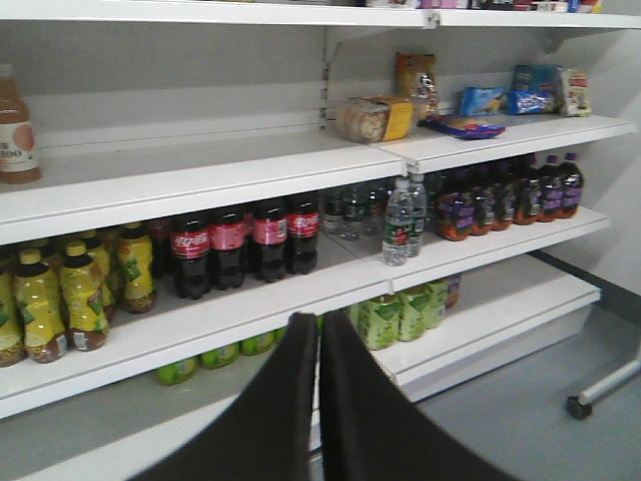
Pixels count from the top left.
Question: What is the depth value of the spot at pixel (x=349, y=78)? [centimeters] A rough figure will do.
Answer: Approx. 130cm

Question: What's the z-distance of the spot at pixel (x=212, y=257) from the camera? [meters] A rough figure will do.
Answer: Approx. 1.07m

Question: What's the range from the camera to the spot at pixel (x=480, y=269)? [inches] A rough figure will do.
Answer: Approx. 70in

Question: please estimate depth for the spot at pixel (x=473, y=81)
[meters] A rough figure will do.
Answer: Approx. 1.55m

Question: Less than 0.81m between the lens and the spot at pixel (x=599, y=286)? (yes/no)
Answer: No

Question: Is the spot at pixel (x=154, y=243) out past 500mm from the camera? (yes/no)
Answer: Yes

